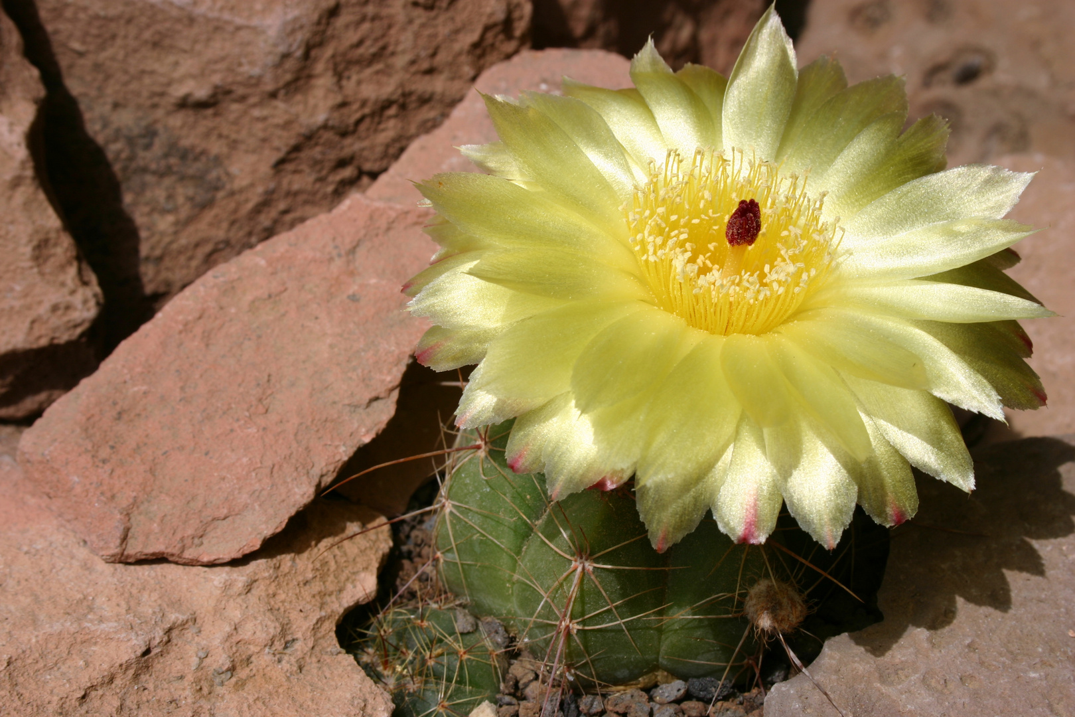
depth reading for the flower petal near 933,302 = 16.6 cm
the green cactus body near 616,575 observed depth = 17.8 cm
camera-to-flower center near 729,242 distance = 17.3 cm
depth at the red sandstone rock near 239,392 = 20.4 cm
nearest pick (the point at 1018,494, the point at 792,451) = the point at 792,451
depth order the point at 332,72 vs the point at 817,439 - farther = the point at 332,72
depth of the yellow cactus flower near 726,293 = 17.3 cm
the flower petal near 933,302 to the yellow cactus flower near 726,293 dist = 2.4 cm
